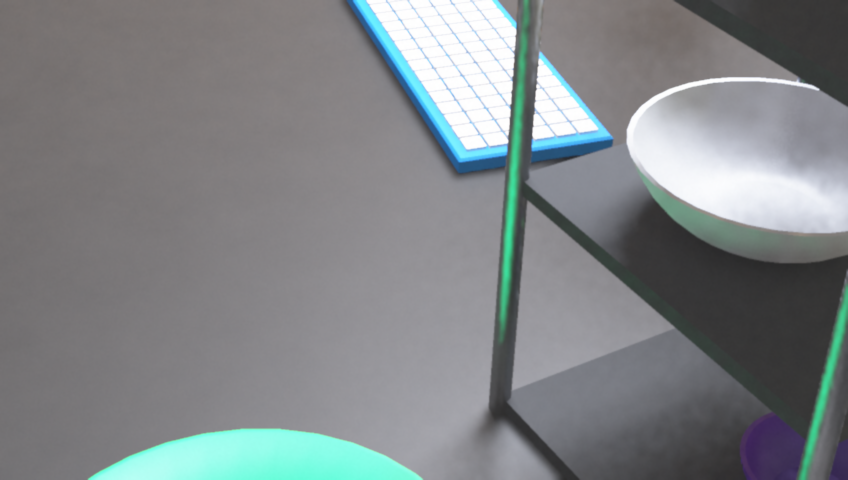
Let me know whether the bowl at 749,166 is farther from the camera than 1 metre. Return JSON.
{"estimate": false}

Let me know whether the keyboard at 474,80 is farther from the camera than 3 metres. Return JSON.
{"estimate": false}

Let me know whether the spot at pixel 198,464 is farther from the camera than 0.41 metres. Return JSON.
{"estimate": true}

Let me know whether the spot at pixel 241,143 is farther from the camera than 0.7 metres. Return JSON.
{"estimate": true}

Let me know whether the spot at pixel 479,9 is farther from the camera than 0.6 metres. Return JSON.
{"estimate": true}

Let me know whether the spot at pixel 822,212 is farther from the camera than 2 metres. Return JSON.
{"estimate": false}

